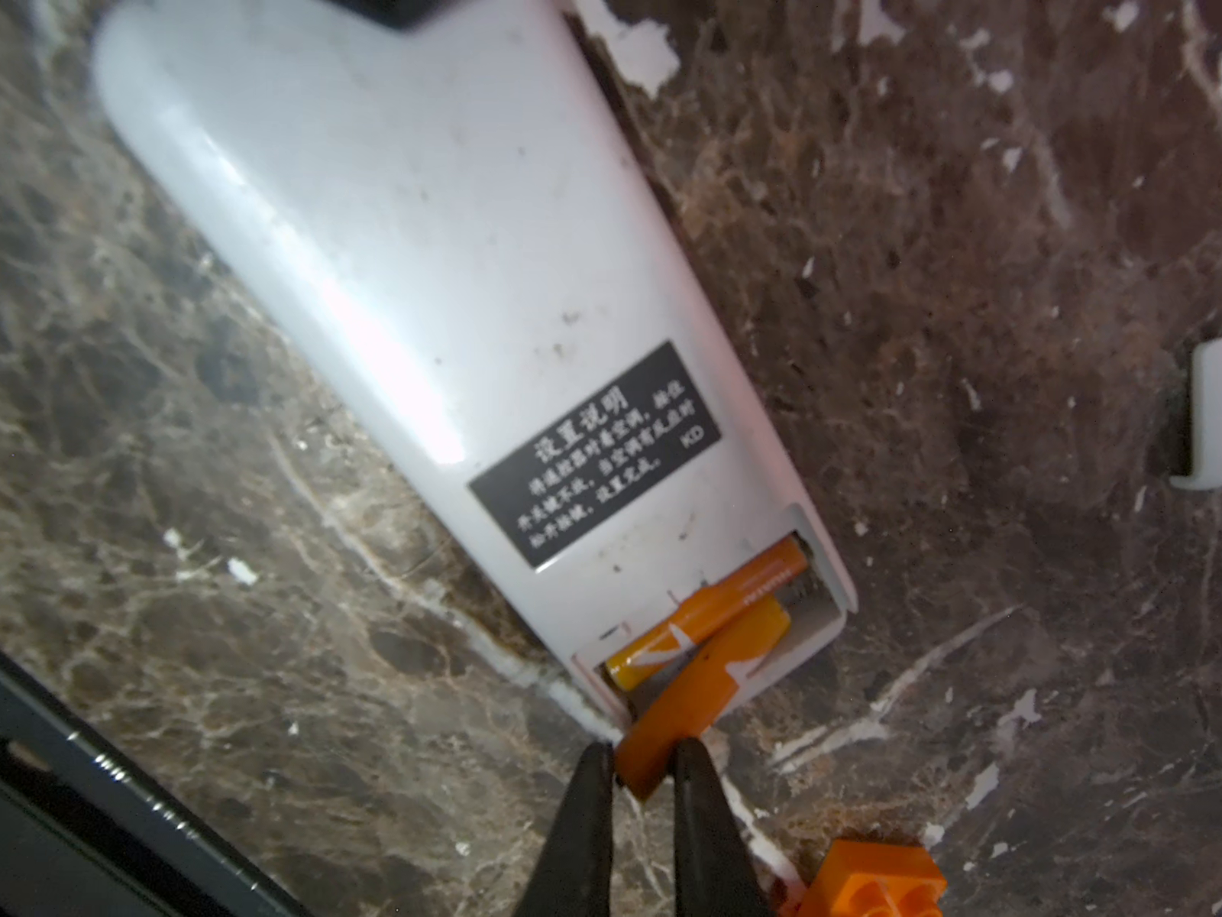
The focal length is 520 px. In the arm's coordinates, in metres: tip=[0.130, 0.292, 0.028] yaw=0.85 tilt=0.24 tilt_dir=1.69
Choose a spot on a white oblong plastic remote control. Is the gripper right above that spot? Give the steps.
White oblong plastic remote control: pixel (428, 277)
Spot straight below the gripper: (633, 771)
Gap right in the picture ≈ -0.027 m
Gap up in the picture ≈ 0.079 m
Picture right, in the arm's axes = (cos(yaw), sin(yaw)) = (cos(0.85), sin(0.85)) = (0.660, 0.751)
Picture up, in the arm's axes = (-sin(yaw), cos(yaw)) = (-0.751, 0.660)
Move = gap right × picture right + gap up × picture up = -0.027 × (0.660, 0.751) + 0.079 × (-0.751, 0.660) = (-0.077, 0.032) m
New position = tip + move = (0.130, 0.292) + (-0.077, 0.032) = (0.053, 0.324) m
Distance to move = √((-0.077)² + 0.032²) = 0.083 m
Lined up (within 0.02 m)? 0.083 ≥ 0.02, so no
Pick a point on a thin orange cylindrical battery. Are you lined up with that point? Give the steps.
Thin orange cylindrical battery: pixel (705, 675)
Spot straight below the gripper: (633, 771)
Gap right in the picture ≈ 0.014 m
Gap up in the picture ≈ 0.016 m
Picture right, in the arm's axes = (cos(yaw), sin(yaw)) = (cos(0.85), sin(0.85)) = (0.660, 0.751)
Picture up, in the arm's axes = (-sin(yaw), cos(yaw)) = (-0.751, 0.660)
Move = gap right × picture right + gap up × picture up = 0.014 × (0.660, 0.751) + 0.016 × (-0.751, 0.660) = (-0.003, 0.021) m
New position = tip + move = (0.130, 0.292) + (-0.003, 0.021) = (0.127, 0.313) m
Distance to move = √((-0.003)² + 0.021²) = 0.021 m
Lined up (within 0.02 m)? 0.021 ≥ 0.02, so no
